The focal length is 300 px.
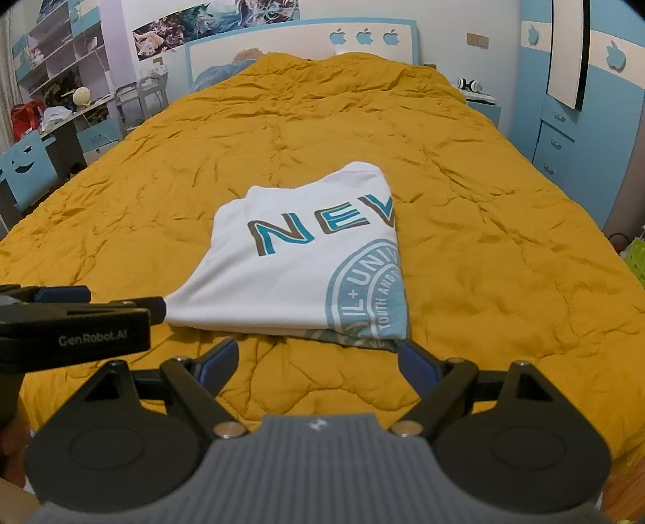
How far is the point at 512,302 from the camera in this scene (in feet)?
0.963

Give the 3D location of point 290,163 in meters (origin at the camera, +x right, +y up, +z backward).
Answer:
(-0.068, 0.248, -0.666)

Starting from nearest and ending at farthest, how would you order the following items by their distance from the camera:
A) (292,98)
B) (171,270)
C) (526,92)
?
(171,270), (292,98), (526,92)

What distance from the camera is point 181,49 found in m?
1.662

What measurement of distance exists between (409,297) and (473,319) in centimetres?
7.5

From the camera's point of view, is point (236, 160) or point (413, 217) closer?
point (413, 217)

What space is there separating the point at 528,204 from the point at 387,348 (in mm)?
433

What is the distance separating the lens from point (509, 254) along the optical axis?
0.365 meters

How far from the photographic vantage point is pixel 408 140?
733 millimetres

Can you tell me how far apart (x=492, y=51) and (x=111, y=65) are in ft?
9.304

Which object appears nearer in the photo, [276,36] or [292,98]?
[292,98]

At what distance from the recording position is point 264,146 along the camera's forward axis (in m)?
0.782

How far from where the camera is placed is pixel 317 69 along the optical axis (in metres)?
1.341

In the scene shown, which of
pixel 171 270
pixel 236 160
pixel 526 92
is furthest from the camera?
pixel 526 92

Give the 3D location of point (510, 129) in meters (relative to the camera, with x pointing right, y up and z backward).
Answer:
(1.491, 1.112, -1.833)

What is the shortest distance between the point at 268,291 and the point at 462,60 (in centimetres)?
224.4

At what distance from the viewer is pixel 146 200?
1.988 feet

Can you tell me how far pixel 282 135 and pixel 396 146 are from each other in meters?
0.332

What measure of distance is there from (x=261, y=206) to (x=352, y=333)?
10.27 inches

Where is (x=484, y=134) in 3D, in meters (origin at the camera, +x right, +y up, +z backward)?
(0.531, 0.443, -0.801)

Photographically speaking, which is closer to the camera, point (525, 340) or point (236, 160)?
point (525, 340)

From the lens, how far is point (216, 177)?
0.657 metres

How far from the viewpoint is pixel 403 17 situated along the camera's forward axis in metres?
1.435
